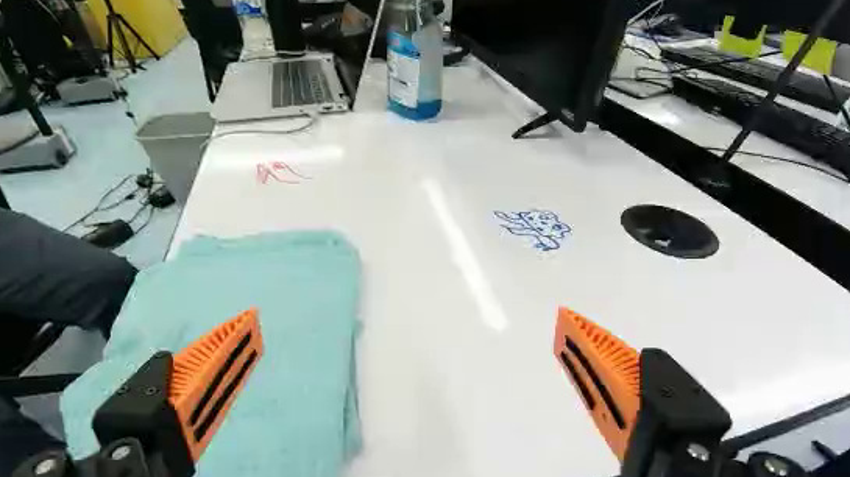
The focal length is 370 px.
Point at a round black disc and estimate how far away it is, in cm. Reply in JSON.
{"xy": [671, 231], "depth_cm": 38.4}
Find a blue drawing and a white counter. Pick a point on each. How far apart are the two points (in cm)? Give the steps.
Blue drawing: pixel (531, 228), depth ≈ 39.1 cm
White counter: pixel (449, 395), depth ≈ 25.0 cm
Offset in the image plane ≈ 15.5 cm
Depth offset = 39.1 − 25.0 = 14.1 cm
Straight-line distance = √(offset in the image plane² + depth offset²) = √(15.5² + 14.1²) = 21.0 cm
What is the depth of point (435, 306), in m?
0.310
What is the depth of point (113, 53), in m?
3.532
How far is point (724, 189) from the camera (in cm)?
47.2
